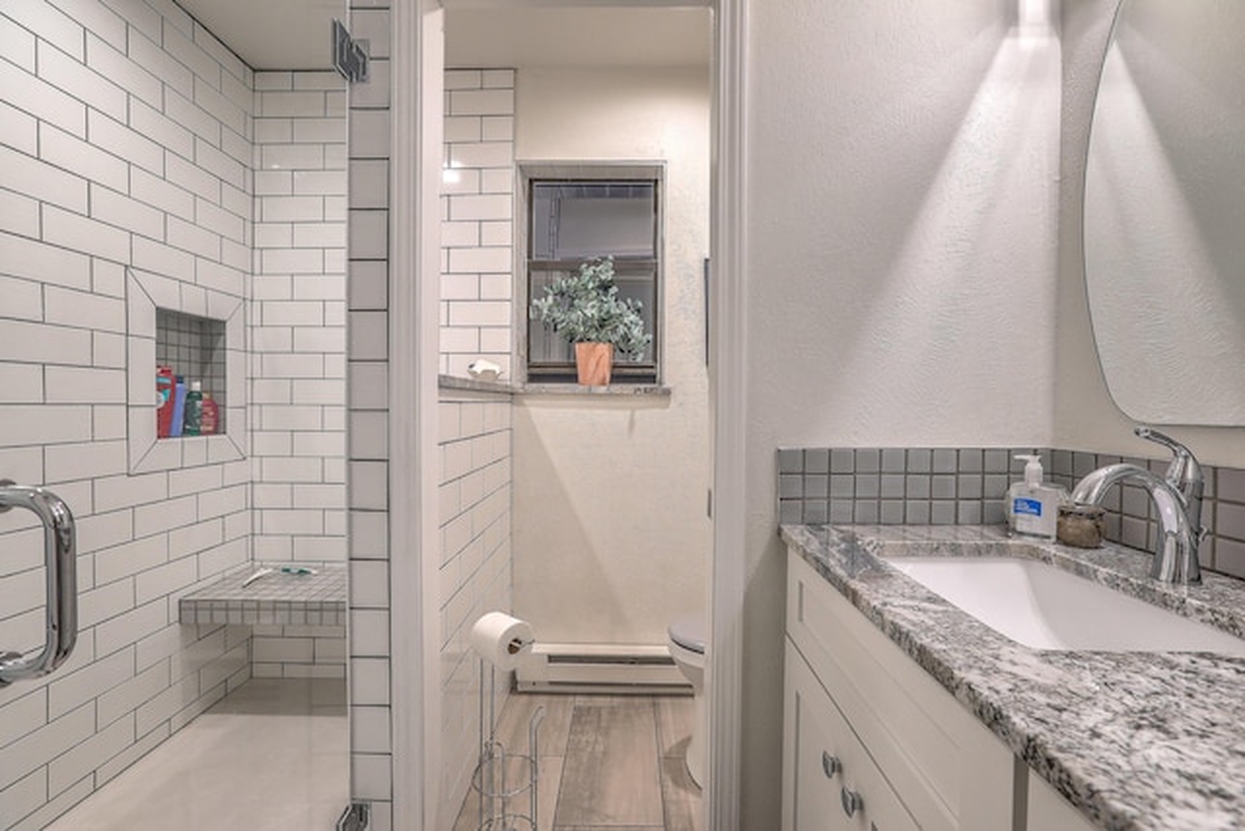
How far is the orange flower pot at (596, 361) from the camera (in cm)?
280.1
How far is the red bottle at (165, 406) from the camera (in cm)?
116.9
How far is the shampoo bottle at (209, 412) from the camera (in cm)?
127.1
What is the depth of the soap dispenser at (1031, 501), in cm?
131.5
